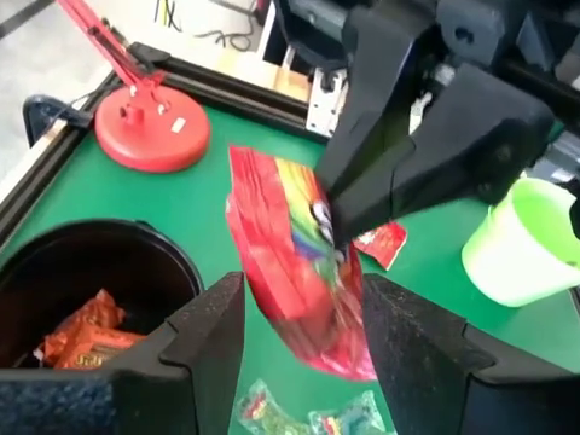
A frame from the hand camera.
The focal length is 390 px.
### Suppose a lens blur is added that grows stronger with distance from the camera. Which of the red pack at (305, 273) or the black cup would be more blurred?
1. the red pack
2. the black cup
2.

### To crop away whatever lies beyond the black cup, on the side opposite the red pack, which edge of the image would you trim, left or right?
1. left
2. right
1.

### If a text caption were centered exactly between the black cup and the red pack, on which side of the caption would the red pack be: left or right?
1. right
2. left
1.

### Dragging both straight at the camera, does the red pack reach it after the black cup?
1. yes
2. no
2.

